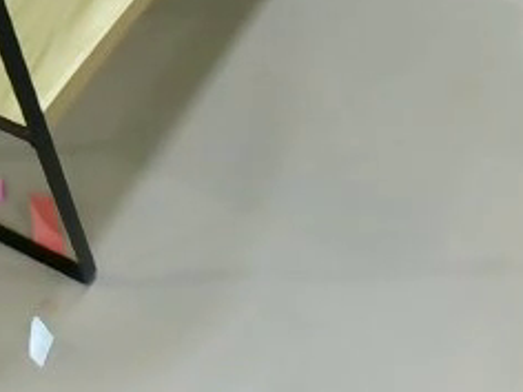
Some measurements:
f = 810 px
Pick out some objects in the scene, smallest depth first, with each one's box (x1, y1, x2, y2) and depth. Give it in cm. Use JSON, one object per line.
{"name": "white paper piece", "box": [29, 317, 53, 368], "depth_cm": 48.7}
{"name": "red paper piece", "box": [31, 193, 69, 255], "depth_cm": 53.2}

